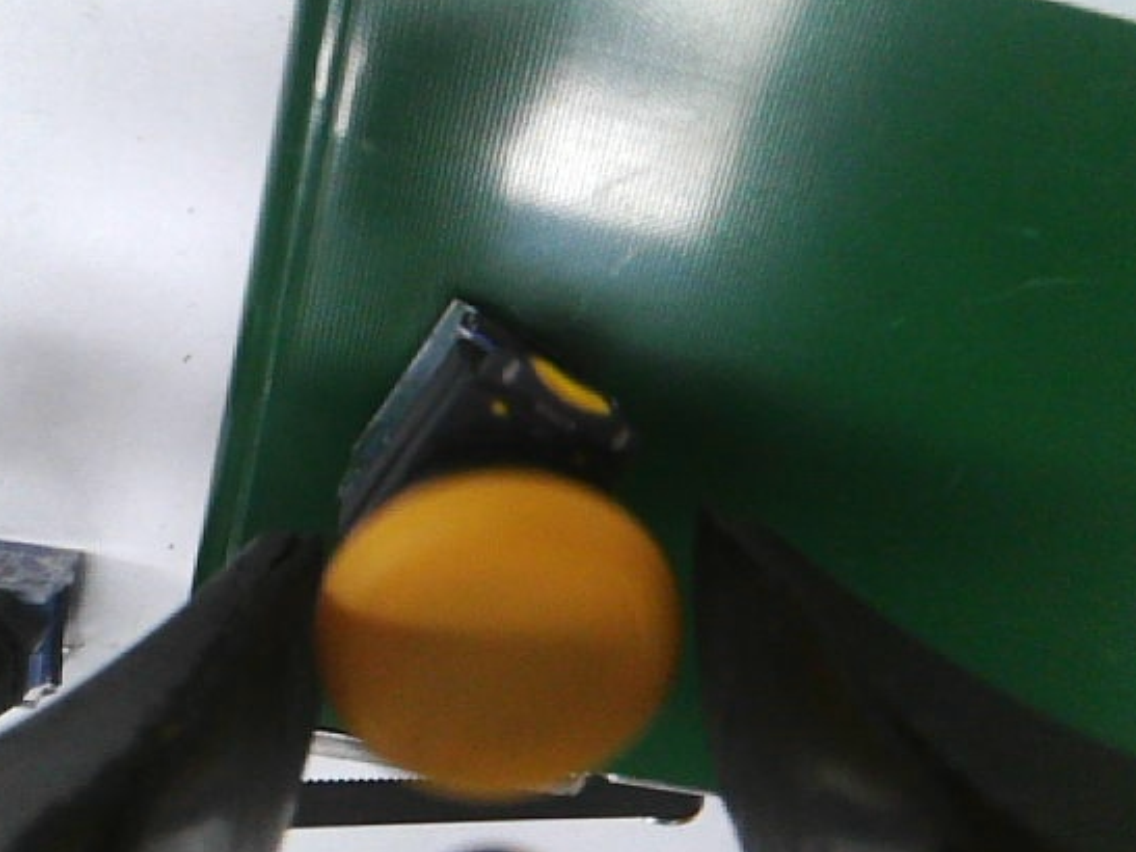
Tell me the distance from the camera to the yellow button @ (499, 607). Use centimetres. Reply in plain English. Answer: 11.0 cm or so.
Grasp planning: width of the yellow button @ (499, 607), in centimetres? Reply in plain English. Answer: About 4.1 cm across.
